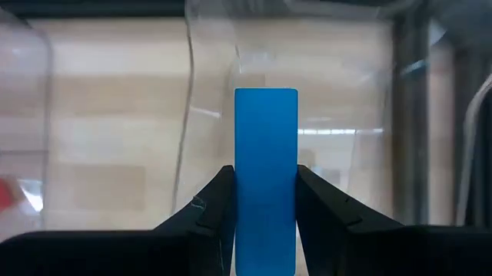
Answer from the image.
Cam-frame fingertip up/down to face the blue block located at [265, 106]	up
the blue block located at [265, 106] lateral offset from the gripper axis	3 mm to the left
